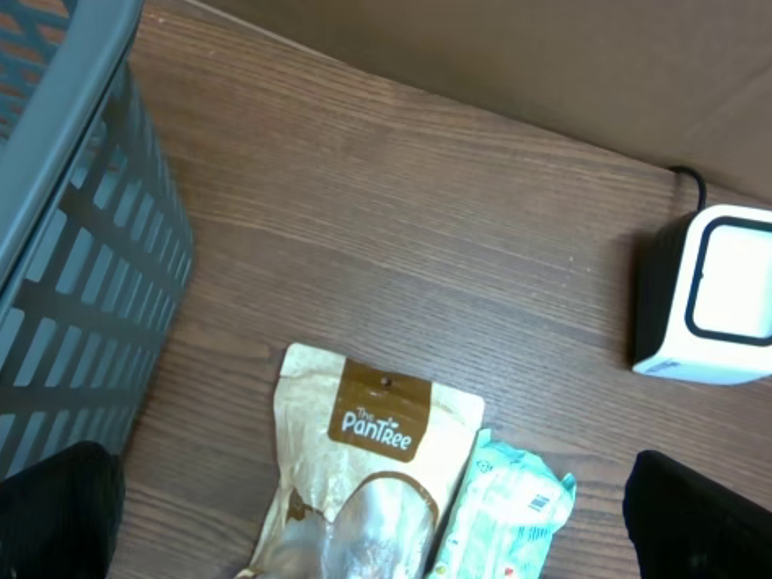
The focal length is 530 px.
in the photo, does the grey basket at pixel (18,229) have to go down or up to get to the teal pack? down
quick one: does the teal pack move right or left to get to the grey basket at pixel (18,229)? left
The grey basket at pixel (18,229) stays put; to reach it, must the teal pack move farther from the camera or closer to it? closer
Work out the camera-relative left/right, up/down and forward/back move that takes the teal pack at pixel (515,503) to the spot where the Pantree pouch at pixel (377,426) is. left 9.8 centimeters / up 5.6 centimeters / back 0.5 centimeters
